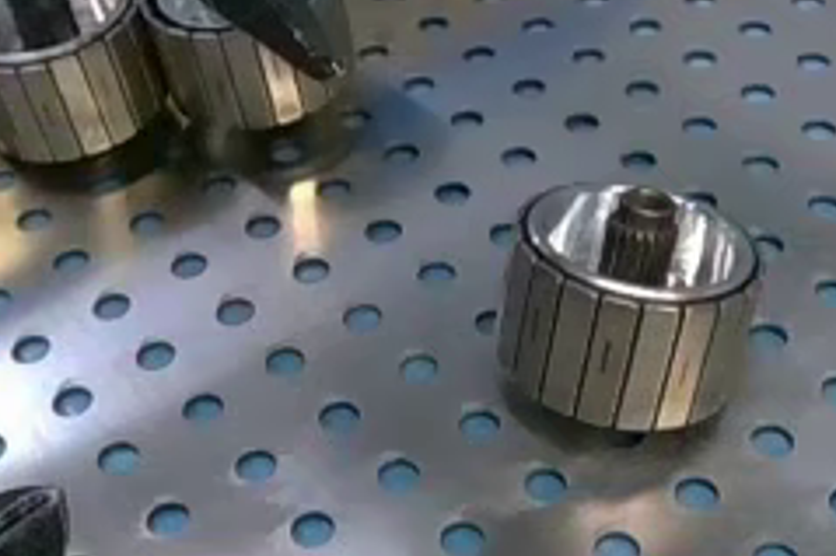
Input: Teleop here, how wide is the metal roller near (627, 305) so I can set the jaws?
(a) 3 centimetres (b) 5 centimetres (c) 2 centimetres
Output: (a) 3 centimetres
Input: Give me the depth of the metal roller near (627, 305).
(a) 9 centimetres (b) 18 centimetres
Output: (b) 18 centimetres
